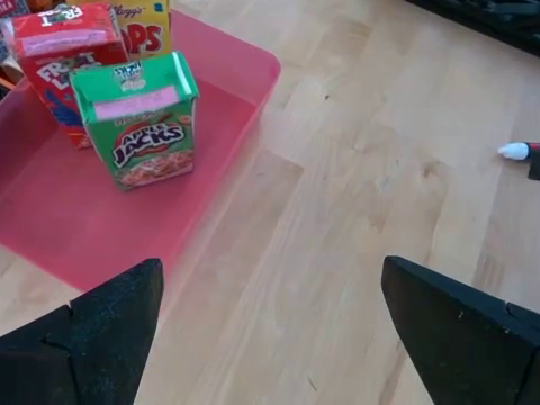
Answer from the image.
**Question:** In the camera's frame, what displacement brings the pink plastic tray seen at (24, 187) to where the red carton seen at (66, 38) is? Give left/right, up/down and forward/back. Give it in cm.
**Answer:** right 8.3, up 9.4, back 9.4

**Question:** In the photo, does the green carton seen at (136, 96) lie right or left of the pink plastic tray seen at (24, 187)?
**Answer:** right

**Question:** gripper goes 19 cm forward, fingertips short of the green carton seen at (136, 96)?
**Answer:** No

**Question:** Toward the pink plastic tray seen at (24, 187), does the green carton seen at (136, 96) need to move up or down in the image?
**Answer:** down

